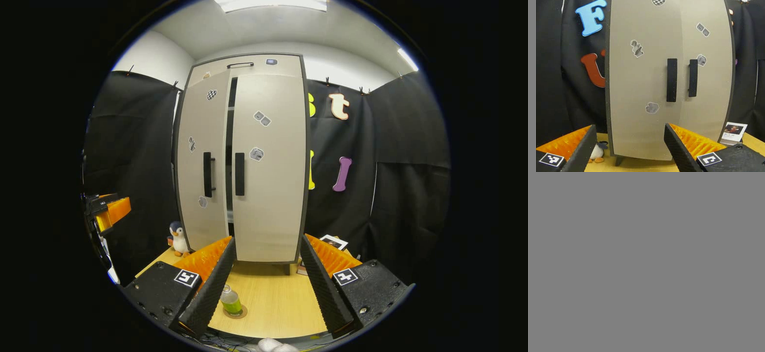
the photo card seen at (734, 132) observed depth (cm) = 69.7
the tall beige cabinet seen at (640, 80) camera distance (cm) = 44.3
the point at (739, 78) z-depth (cm) = 107.0
estimated 3D distance, the point at (726, 120) to the tall beige cabinet seen at (640, 80) (cm) = 45.4
the point at (629, 4) distance from viewpoint (cm) = 38.8
distance camera to the point at (698, 148) (cm) = 10.0
the point at (626, 146) distance to camera (cm) = 52.3
